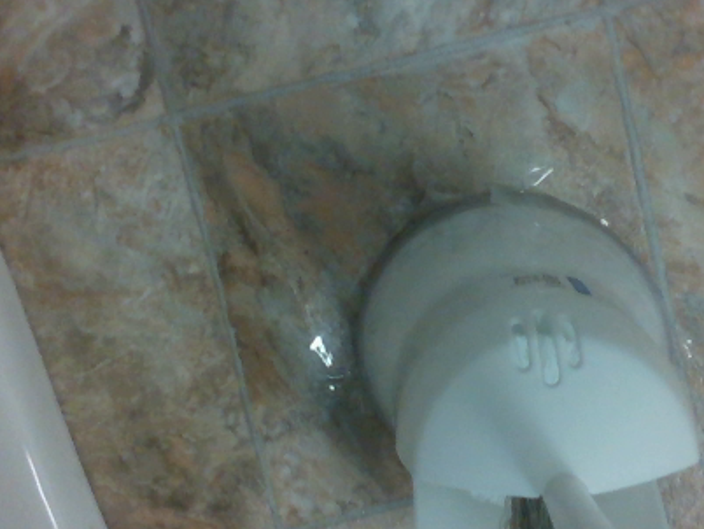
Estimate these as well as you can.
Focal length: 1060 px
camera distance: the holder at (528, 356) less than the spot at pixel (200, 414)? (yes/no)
yes

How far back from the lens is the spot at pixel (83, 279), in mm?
496 mm

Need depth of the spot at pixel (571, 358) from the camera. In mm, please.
315 mm

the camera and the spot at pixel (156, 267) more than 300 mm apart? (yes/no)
yes

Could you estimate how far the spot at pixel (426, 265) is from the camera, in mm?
440 mm

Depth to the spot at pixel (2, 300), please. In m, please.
0.490 m

